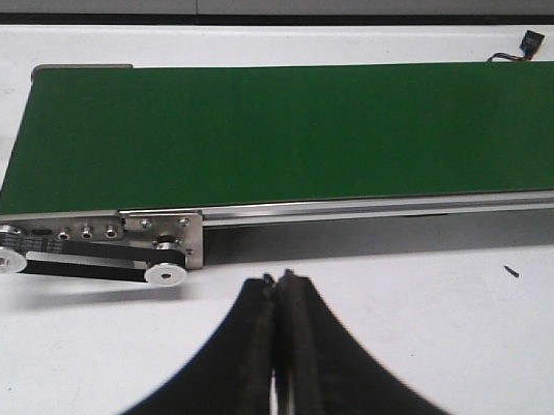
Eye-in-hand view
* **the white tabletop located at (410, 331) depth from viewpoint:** 14.4 inches
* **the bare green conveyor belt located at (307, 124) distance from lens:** 15.4 inches
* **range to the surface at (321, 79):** 16.7 inches
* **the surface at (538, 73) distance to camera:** 17.7 inches
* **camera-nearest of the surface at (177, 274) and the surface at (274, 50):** the surface at (177, 274)
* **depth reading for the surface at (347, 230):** 16.5 inches
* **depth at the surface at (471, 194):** 14.1 inches
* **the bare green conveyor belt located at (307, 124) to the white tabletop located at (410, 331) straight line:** 6.7 inches
